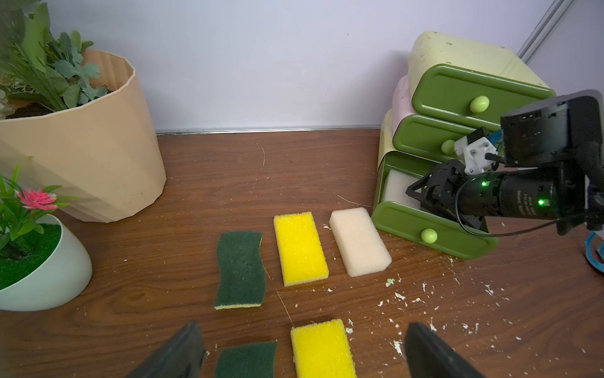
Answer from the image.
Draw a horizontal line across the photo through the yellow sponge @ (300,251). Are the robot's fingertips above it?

No.

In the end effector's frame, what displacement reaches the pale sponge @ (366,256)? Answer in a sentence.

It's 10.4 cm to the right, 13.8 cm down and 20.9 cm forward.

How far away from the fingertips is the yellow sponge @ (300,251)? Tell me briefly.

About 24.7 cm from the yellow sponge @ (300,251).

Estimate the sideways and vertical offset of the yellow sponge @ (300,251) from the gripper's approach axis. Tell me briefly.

You'd move 0.1 cm to the left and 12.9 cm down.

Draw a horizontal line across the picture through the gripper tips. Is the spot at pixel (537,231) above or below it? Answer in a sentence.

In the picture, the spot at pixel (537,231) is above the gripper tips.

